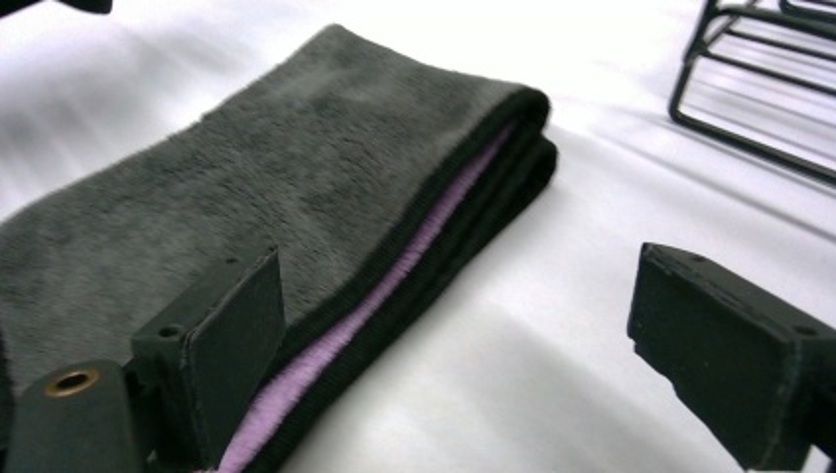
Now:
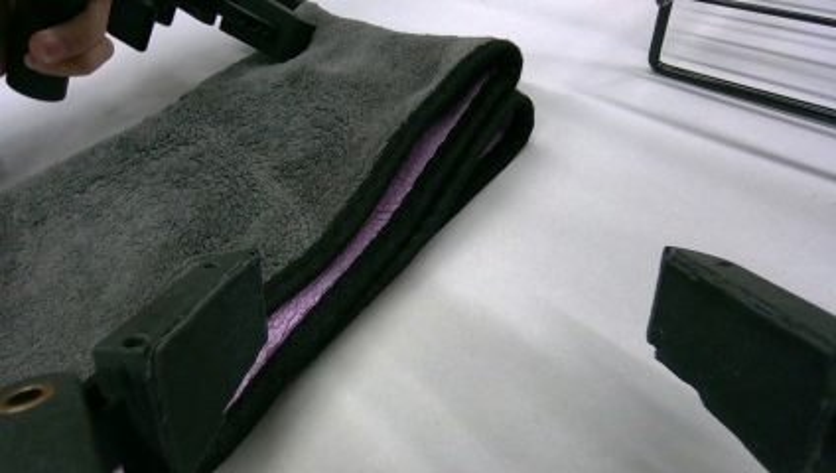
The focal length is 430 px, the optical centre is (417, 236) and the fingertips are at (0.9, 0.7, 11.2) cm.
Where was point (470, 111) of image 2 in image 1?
[499, 157]
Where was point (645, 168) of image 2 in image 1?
[662, 219]
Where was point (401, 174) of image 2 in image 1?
[430, 215]
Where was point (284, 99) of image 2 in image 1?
[311, 126]
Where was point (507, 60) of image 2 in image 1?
[536, 108]
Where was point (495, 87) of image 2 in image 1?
[523, 133]
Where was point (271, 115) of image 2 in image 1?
[297, 142]
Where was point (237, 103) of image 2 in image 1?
[263, 127]
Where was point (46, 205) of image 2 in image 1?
[72, 224]
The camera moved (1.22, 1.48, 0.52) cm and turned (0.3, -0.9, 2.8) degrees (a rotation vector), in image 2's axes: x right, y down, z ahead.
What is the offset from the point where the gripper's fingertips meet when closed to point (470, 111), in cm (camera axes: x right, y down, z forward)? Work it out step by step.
Match in image 1: (499, 157)
Lens distortion: small
With the camera's turn undone = (499, 157) rotated by (-0.3, 0.9, -2.8) degrees = (502, 155)
Disparity in y = 155 − 111 = 44 px
Pixels from centre = 155 − 236 = -81 px
Depth = (focal length × move down − pixels from centre × move ahead) ÷ disparity = (430 × 1.48 − (-81) × 0.52) ÷ 44 = (636.4 − (-42.12)) ÷ 44 = 678.52 ÷ 44 = 15.4 cm
Right of the camera = (x − centre x) × depth ÷ focal length = (470 − 417) × 15.4 ÷ 430 = 1.9 cm
Down from the camera = (y − centre y) × depth ÷ focal length = (111 − 236) × 15.4 ÷ 430 = -4.5 cm
Offset = (right, down, depth) − fingertips = (1.9, -4.5, 15.4) − (0.9, 0.7, 11.2) = (1.0, -5.2, 4.2) cm
Between the fingers? no
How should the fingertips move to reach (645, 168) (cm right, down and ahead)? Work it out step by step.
Match in image 1: (662, 219)
Lens distortion: small
With the camera's turn undone = (662, 219) rotated by (-0.3, 0.9, -2.8) degrees = (670, 209)
Disparity in y = 209 − 168 = 41 px
Pixels from centre = 209 − 236 = -27 px
Depth = (focal length × move down − pixels from centre × move ahead) ÷ disparity = (430 × 1.48 − (-27) × 0.52) ÷ 41 = (636.4 − (-14.04)) ÷ 41 = 650.44 ÷ 41 = 15.9 cm
Right of the camera = (x − centre x) × depth ÷ focal length = (645 − 417) × 15.9 ÷ 430 = 8.4 cm
Down from the camera = (y − centre y) × depth ÷ focal length = (168 − 236) × 15.9 ÷ 430 = -2.5 cm
Offset = (right, down, depth) − fingertips = (8.4, -2.5, 15.9) − (0.9, 0.7, 11.2) = (7.5, -3.2, 4.7) cm
Between the fingers? no
